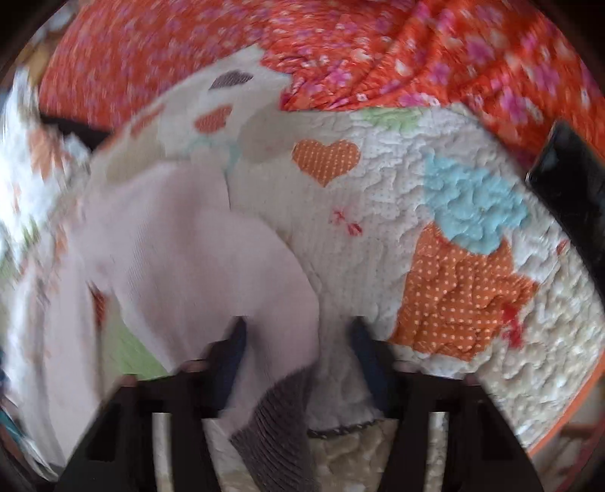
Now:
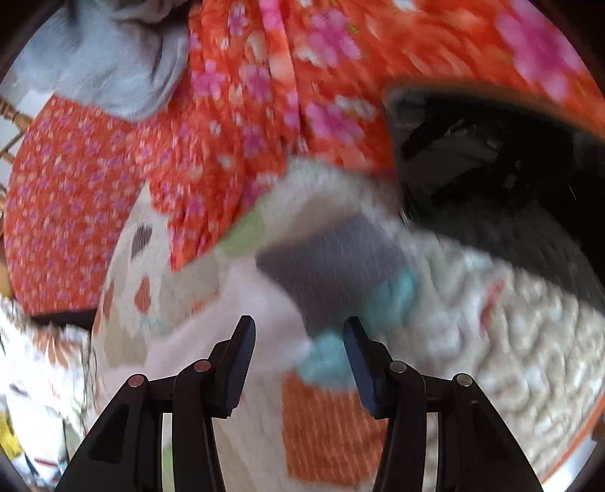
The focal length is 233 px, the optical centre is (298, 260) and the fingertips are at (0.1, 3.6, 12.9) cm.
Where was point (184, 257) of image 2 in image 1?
[312, 102]
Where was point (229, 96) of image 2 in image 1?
[443, 38]
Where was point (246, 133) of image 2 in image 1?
[435, 65]
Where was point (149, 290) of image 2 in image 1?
[228, 117]
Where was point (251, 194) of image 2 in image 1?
[410, 100]
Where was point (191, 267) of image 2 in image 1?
[312, 115]
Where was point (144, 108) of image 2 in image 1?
out of view
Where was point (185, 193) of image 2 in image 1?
[331, 64]
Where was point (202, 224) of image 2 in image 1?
[345, 92]
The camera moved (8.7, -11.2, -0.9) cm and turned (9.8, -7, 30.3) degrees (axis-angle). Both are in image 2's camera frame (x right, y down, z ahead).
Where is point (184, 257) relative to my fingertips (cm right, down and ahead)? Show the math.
Match in image 1: (312, 102)
Lens distortion: too large to triangulate
Depth by eye ~ 23.8 cm
Right of the camera ~ -12.8 cm
Down from the camera ~ -0.3 cm
From the fingertips = (right, down, depth) - fingertips = (-12.8, -0.3, 23.8) - (0.1, 3.6, 12.9) = (-12.9, -3.9, 10.9) cm
Is that point where the fingertips would close? no
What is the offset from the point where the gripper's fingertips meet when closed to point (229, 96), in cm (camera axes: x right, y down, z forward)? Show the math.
Match in image 1: (443, 38)
Lens distortion: too large to triangulate
Depth by eye ~ 15.1 cm
Right of the camera ~ -5.7 cm
Down from the camera ~ -13.6 cm
From the fingertips = (right, down, depth) - fingertips = (-5.7, -13.6, 15.1) - (0.1, 3.6, 12.9) = (-5.8, -17.2, 2.2) cm
Is that point where the fingertips would close? no
